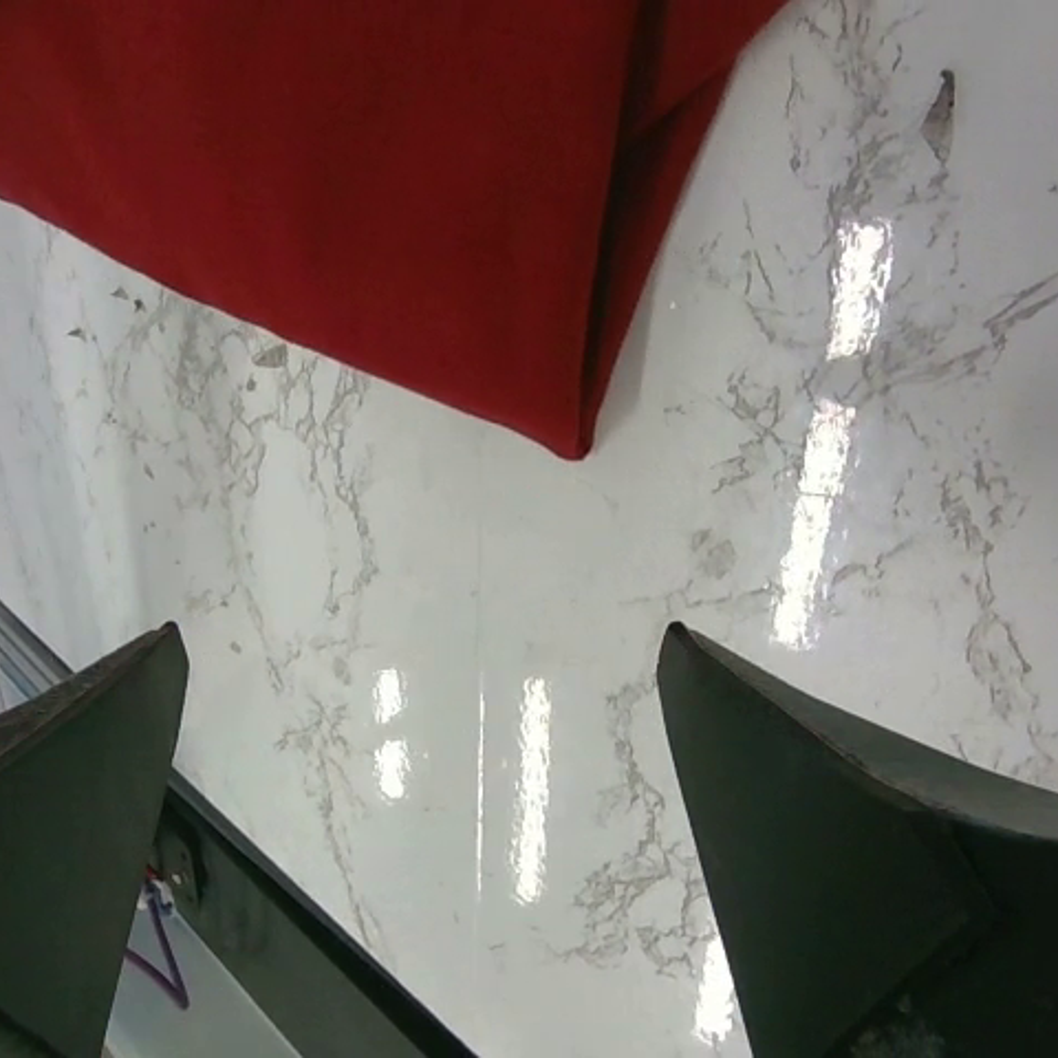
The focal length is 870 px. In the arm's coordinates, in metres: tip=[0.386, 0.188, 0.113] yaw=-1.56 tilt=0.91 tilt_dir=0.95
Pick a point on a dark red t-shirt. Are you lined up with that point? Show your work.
Dark red t-shirt: pixel (327, 179)
Where the gripper would land, going straight down: (716, 506)
Offset right in the picture: about -0.096 m
Offset up in the picture: about 0.077 m
Picture right, in the arm's axes = (cos(yaw), sin(yaw)) = (cos(-1.56), sin(-1.56)) = (0.011, -1.000)
Picture up, in the arm's axes = (-sin(yaw), cos(yaw)) = (1.000, 0.011)
Move = offset right * picture right + offset up * picture up = -0.096 * (0.011, -1.000) + 0.077 * (1.000, 0.011) = (0.076, 0.097) m
Target = tip + move = (0.386, 0.188) + (0.076, 0.097) = (0.462, 0.285) m
Length of the move = sqrt(0.076^2 + 0.097^2) = 0.123 m
Lined up (within 0.02 m)? 0.123 >= 0.02, so no
